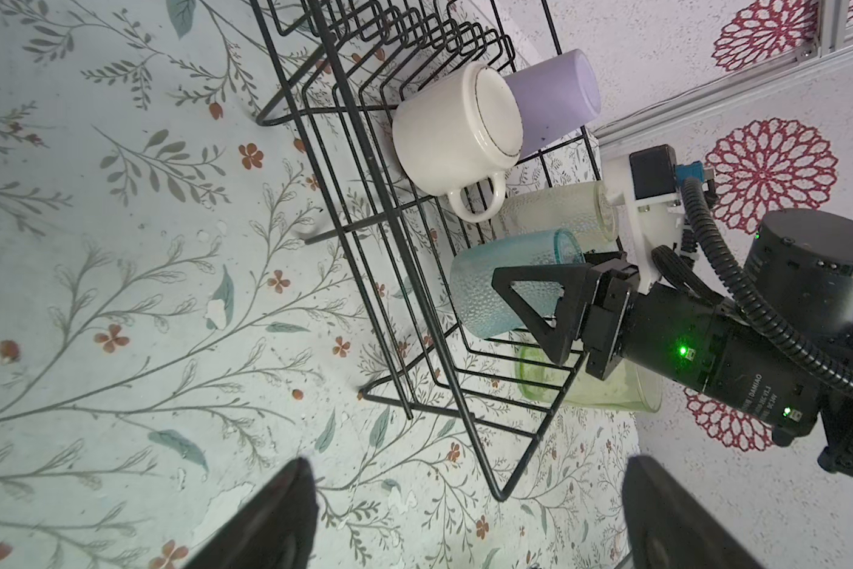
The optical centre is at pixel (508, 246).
Prompt: What are the camera-frame x, y, z coordinates of the white mug, in cm? The axes are x right, y down, z forward.
Response: (-1.3, -8.6, 30.1)

